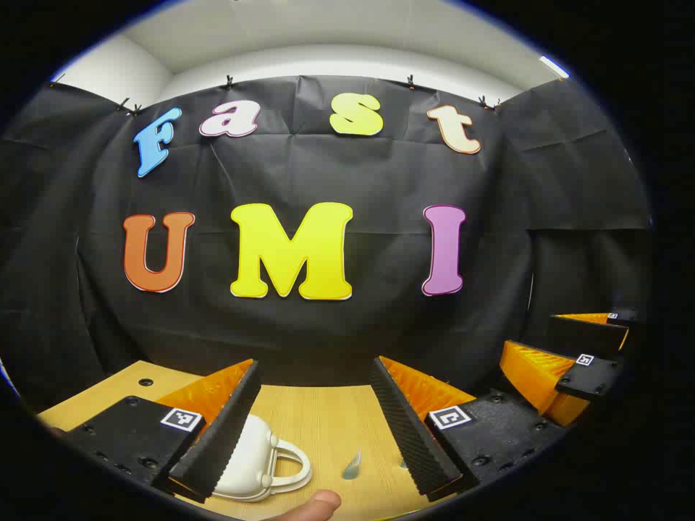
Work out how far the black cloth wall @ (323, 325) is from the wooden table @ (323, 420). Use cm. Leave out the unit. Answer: 29.7
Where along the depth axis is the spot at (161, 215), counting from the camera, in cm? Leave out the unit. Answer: 52.8
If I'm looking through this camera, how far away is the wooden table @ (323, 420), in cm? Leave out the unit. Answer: 44.8
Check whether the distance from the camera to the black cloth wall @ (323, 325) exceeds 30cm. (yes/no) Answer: yes
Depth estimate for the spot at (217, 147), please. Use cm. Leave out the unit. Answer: 55.3
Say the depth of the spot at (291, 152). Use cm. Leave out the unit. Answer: 58.7
